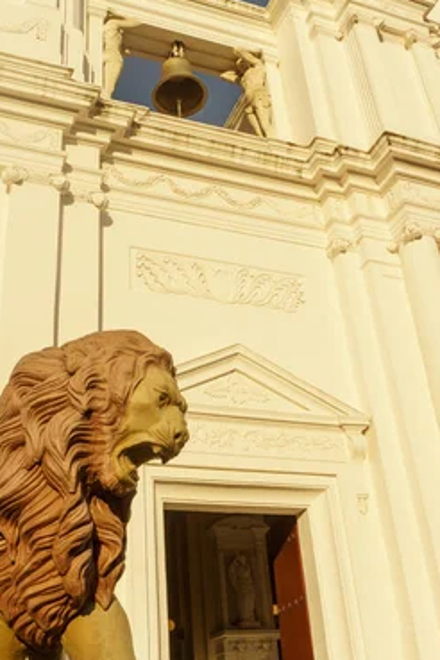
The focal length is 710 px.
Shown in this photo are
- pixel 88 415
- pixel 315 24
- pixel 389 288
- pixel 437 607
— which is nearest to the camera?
pixel 88 415

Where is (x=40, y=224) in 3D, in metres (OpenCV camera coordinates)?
(-1.72, -1.01, 6.71)

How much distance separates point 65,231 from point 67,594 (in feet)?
17.1

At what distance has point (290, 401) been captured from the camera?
290 inches

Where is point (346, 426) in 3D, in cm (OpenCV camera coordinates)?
(130, 99, 739)

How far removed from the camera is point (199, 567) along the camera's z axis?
10.1 meters

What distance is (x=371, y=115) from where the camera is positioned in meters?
9.52

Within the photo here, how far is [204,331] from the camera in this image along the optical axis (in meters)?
7.42

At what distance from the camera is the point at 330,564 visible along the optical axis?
6.84 m

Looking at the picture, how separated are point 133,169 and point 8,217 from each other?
1.92 m

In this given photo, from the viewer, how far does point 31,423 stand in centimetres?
238

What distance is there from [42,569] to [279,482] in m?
4.80

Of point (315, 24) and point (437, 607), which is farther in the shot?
point (315, 24)

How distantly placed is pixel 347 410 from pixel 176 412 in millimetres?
5226

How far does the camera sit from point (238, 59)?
1063cm

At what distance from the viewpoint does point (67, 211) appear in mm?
7187

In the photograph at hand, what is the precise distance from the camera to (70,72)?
7.47 meters

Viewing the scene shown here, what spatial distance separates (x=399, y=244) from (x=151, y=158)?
3082mm

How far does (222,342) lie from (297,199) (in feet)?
8.06

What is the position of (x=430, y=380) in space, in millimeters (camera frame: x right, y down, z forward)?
(2210, 525, 7582)

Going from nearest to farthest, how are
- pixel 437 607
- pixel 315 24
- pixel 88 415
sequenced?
pixel 88 415 < pixel 437 607 < pixel 315 24

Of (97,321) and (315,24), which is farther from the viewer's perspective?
(315,24)
